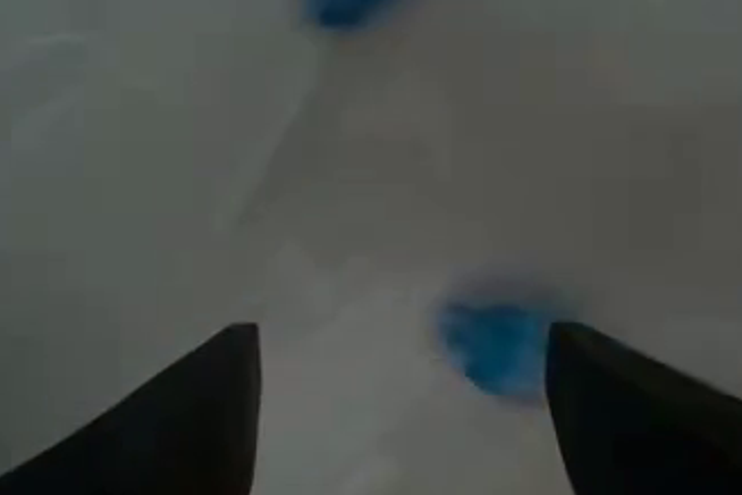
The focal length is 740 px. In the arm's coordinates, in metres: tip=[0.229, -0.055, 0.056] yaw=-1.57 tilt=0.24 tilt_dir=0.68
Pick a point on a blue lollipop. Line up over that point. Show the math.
Blue lollipop: at (493, 341)
Spot straight below the gripper: (429, 267)
Error right in the picture ≈ 0.015 m
Error up in the picture ≈ -0.016 m
Picture right, in the arm's axes = (cos(yaw), sin(yaw)) = (cos(-1.57), sin(-1.57)) = (0.001, -1.000)
Picture up, in the arm's axes = (-sin(yaw), cos(yaw)) = (1.000, 0.001)
Move = error right × picture right + error up × picture up = 0.015 × (0.001, -1.000) + (-0.016) × (1.000, 0.001) = (-0.016, -0.015) m
Target = tip + move = (0.229, -0.055) + (-0.016, -0.015) = (0.213, -0.070) m
Length of the move = √((-0.016)² + (-0.015)²) = 0.022 m
Lined up before moving (within 0.02 m)? 0.022 ≥ 0.02, so no
